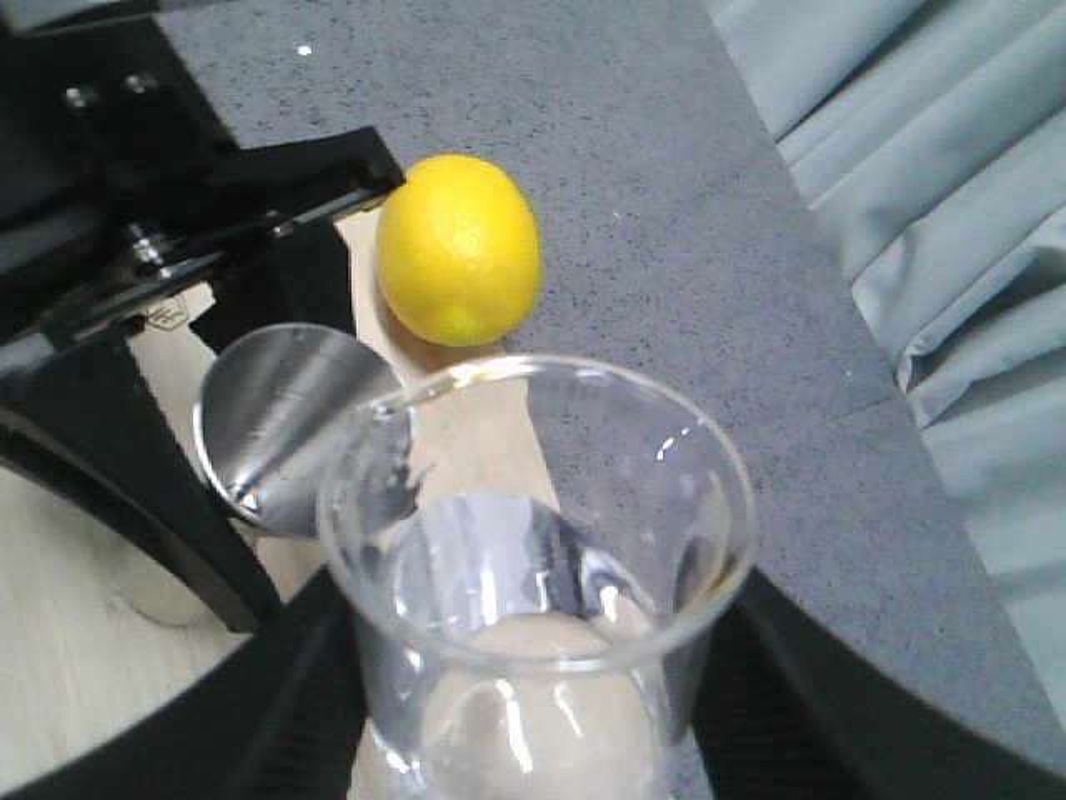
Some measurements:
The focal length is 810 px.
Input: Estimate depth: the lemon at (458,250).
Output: 294 millimeters
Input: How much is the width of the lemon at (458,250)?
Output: 63 millimeters
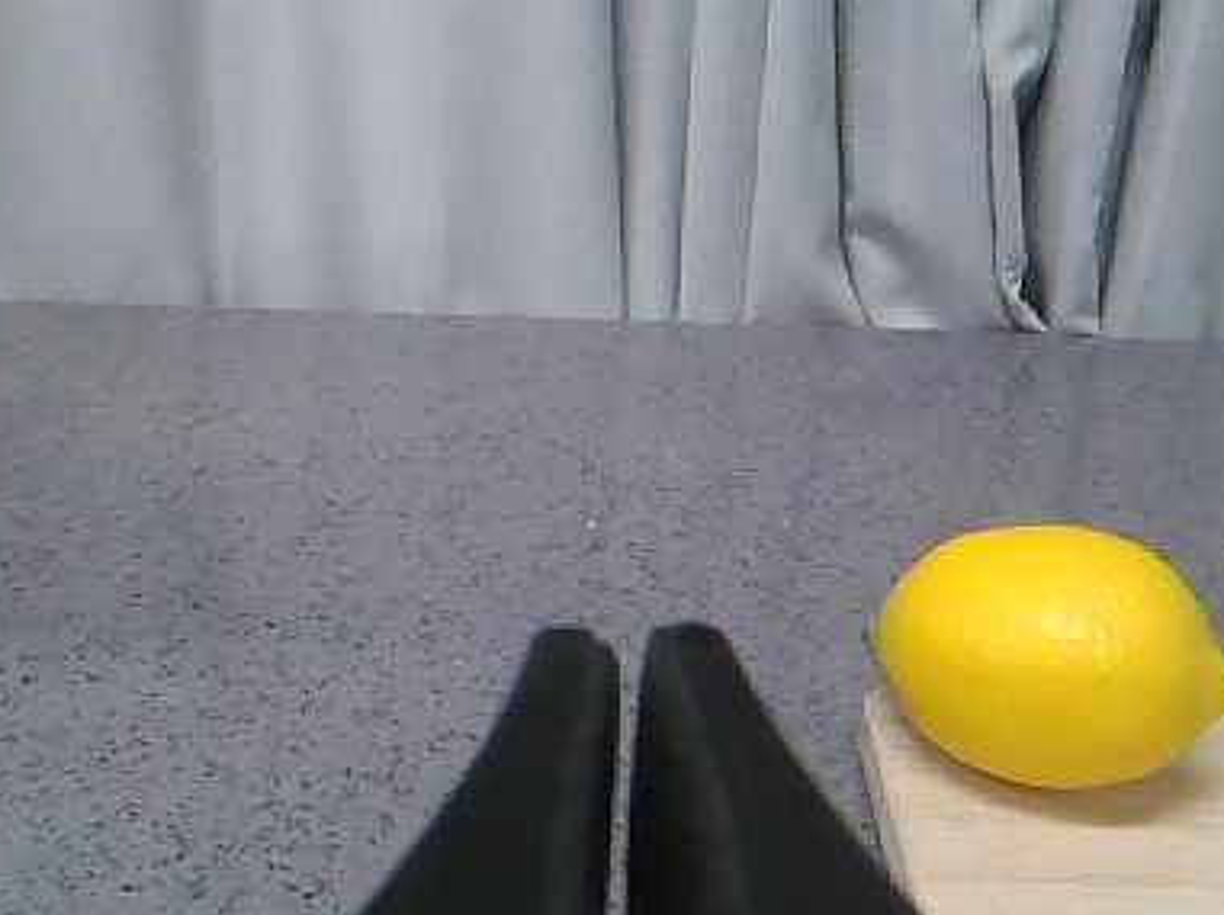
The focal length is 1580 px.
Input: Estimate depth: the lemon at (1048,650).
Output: 391 millimeters
